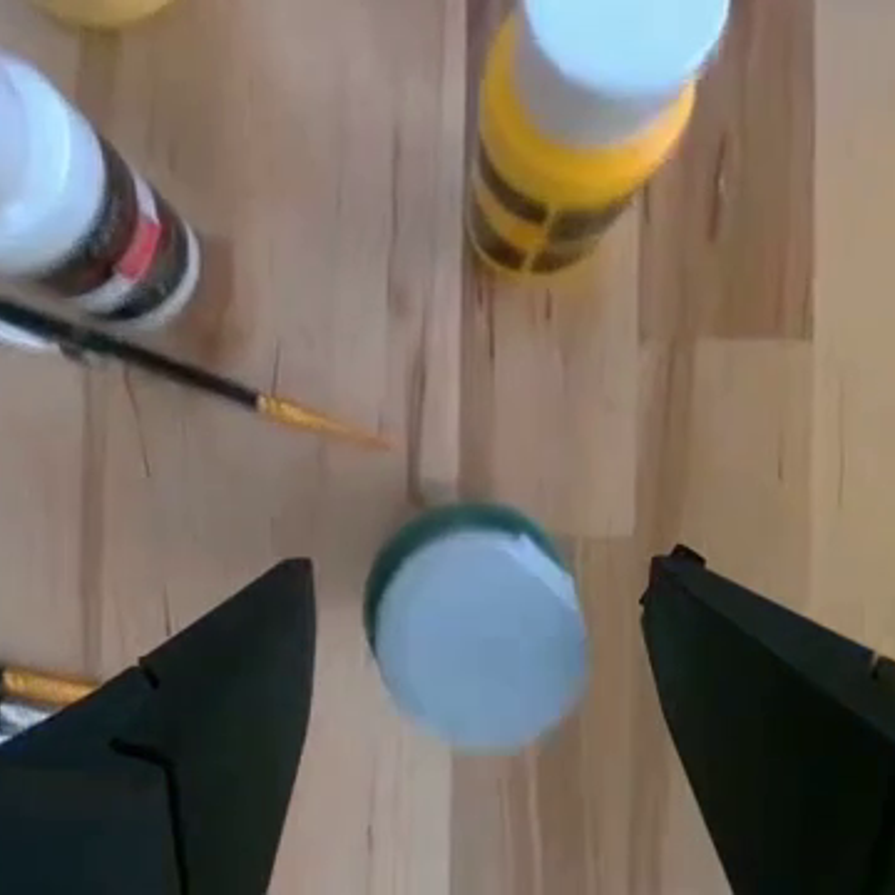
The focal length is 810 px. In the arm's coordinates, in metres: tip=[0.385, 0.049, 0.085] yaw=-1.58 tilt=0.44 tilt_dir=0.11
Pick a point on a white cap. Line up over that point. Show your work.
White cap: at (476, 635)
Going straight down, the gripper lands at: (495, 586)
Error right in the image: about -0.003 m
Error up in the image: about -0.005 m
Image right, in the arm's axes = (cos(yaw), sin(yaw)) = (cos(-1.58), sin(-1.58)) = (-0.009, -1.000)
Image up, in the arm's axes = (-sin(yaw), cos(yaw)) = (1.000, -0.009)
Move = error right * image right + error up * image up = -0.003 * (-0.009, -1.000) + (-0.005) * (1.000, -0.009) = (-0.005, 0.003) m
New position = tip + move = (0.385, 0.049) + (-0.005, 0.003) = (0.380, 0.052) m
Length of the move = sqrt((-0.005)^2 + 0.003^2) = 0.006 m
Lined up before the move (within 0.02 m)? 0.006 < 0.02, so yes
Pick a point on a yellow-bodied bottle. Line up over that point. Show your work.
Yellow-bodied bottle: at (587, 125)
Going straight down, the gripper lands at: (495, 586)
Error right in the image: about 0.013 m
Error up in the image: about 0.065 m
Image right, in the arm's axes = (cos(yaw), sin(yaw)) = (cos(-1.58), sin(-1.58)) = (-0.009, -1.000)
Image up, in the arm's axes = (-sin(yaw), cos(yaw)) = (1.000, -0.009)
Move = error right * image right + error up * image up = 0.013 * (-0.009, -1.000) + 0.065 * (1.000, -0.009) = (0.065, -0.014) m
New position = tip + move = (0.385, 0.049) + (0.065, -0.014) = (0.450, 0.035) m
Length of the move = sqrt(0.065^2 + (-0.014)^2) = 0.066 m
Lined up before the move (within 0.02 m)? 0.066 >= 0.02, so no
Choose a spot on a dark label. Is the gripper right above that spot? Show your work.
Dark label: at (123, 229)
Going straight down, the gripper lands at: (495, 586)
Error right in the image: about -0.069 m
Error up in the image: about 0.063 m
Image right, in the arm's axes = (cos(yaw), sin(yaw)) = (cos(-1.58), sin(-1.58)) = (-0.009, -1.000)
Image up, in the arm's axes = (-sin(yaw), cos(yaw)) = (1.000, -0.009)
Move = error right * image right + error up * image up = -0.069 * (-0.009, -1.000) + 0.063 * (1.000, -0.009) = (0.064, 0.068) m
New position = tip + move = (0.385, 0.049) + (0.064, 0.068) = (0.449, 0.117) m
Length of the move = sqrt(0.064^2 + 0.068^2) = 0.093 m
Lined up (within 0.02 m)? 0.093 >= 0.02, so no
